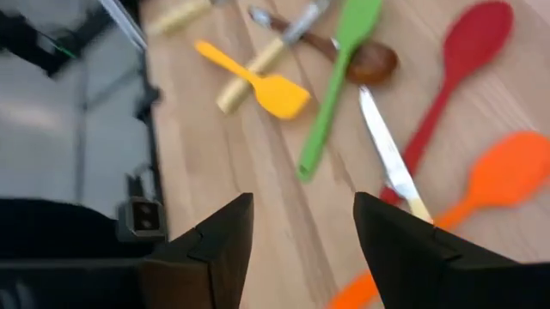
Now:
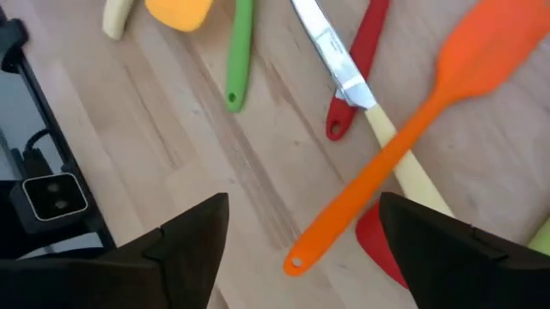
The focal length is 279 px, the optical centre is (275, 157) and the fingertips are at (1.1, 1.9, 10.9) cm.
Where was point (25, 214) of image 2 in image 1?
[122, 224]
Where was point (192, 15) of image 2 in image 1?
[289, 109]
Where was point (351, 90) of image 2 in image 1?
[398, 182]
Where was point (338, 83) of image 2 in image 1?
[388, 175]
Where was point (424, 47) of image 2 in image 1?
[462, 162]
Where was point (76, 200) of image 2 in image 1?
[156, 223]
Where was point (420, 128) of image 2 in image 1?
[453, 223]
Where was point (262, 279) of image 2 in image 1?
out of view
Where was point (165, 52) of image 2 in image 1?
[259, 129]
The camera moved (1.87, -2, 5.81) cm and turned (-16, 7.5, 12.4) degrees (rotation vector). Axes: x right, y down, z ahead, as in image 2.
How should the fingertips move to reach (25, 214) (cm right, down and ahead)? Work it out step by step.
Same point in image 1: (122, 224)
Lens distortion: small
With the camera's turn undone = (122, 224) rotated by (16, -7.5, -12.4) degrees = (90, 184)
Parallax in x = 90 - 25 = 65 px
Pixels from centre = 90 - 275 = -185 px
Depth = (focal length × move right - pixels from centre × move ahead) / parallax = (279 × 1.87 - (-185) × 5.81) / 65 = (521.73 - (-1074.85)) / 65 = 1596.58 / 65 = 24.6 cm
Right of the camera ≈ -22.3 cm
Down from the camera ≈ 5.1 cm
Offset = (right, down, depth) - fingertips = (-22.3, 5.1, 24.6) - (1.1, 1.9, 10.9) = (-23.4, 3.2, 13.7) cm
Would closing now pinch that exact spot? no
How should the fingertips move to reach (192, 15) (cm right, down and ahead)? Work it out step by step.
Same point in image 1: (289, 109)
Lens distortion: small
With the camera's turn undone = (289, 109) rotated by (16, -7.5, -12.4) degrees = (231, 24)
Parallax in x = 231 - 192 = 39 px
Pixels from centre = 231 - 275 = -44 px
Depth = (focal length × move right - pixels from centre × move ahead) / parallax = (279 × 1.87 - (-44) × 5.81) / 39 = (521.73 - (-255.64)) / 39 = 777.37 / 39 = 19.9 cm
Right of the camera = (x - centre x) × depth / focal length = (192 - 275) × 19.9 / 279 = -5.9 cm
Down from the camera = (y - centre y) × depth / focal length = (15 - 157) × 19.9 / 279 = -10.1 cm
Offset = (right, down, depth) - fingertips = (-5.9, -10.1, 19.9) - (1.1, 1.9, 10.9) = (-7.0, -12.0, 9.0) cm
Would closing now pinch that exact spot? no
